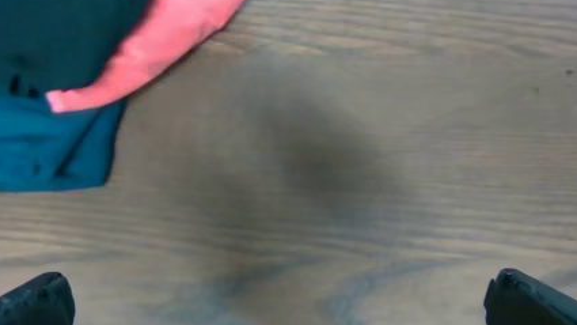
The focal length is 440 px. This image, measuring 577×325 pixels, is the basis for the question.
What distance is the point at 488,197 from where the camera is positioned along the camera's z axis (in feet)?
1.11

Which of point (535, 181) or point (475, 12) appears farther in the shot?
point (475, 12)

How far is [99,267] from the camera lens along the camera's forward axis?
316 millimetres

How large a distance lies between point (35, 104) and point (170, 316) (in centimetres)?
18.0

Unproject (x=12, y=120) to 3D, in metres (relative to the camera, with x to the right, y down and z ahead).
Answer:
(-0.200, -0.030, 0.314)

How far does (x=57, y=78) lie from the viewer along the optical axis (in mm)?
300

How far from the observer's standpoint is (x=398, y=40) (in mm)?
398

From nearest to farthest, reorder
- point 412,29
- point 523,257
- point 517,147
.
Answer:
point 523,257
point 517,147
point 412,29

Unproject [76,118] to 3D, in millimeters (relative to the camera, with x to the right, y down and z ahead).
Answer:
(-158, -32, 323)

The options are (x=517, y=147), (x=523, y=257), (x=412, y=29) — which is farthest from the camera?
(x=412, y=29)

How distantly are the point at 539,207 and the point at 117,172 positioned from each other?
1.065 ft

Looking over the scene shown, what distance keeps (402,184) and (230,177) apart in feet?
0.44

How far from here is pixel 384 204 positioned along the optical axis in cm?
33.5

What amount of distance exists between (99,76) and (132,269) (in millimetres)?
143

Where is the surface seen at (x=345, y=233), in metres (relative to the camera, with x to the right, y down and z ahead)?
(0.041, 0.051, 0.327)

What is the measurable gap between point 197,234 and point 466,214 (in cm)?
20.0

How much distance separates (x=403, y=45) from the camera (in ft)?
1.30

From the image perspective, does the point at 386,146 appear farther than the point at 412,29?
No

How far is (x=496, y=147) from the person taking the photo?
354mm

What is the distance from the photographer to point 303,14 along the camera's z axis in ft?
1.35

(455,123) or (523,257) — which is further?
(455,123)

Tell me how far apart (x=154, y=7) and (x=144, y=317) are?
231mm

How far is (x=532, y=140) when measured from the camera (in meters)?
0.36
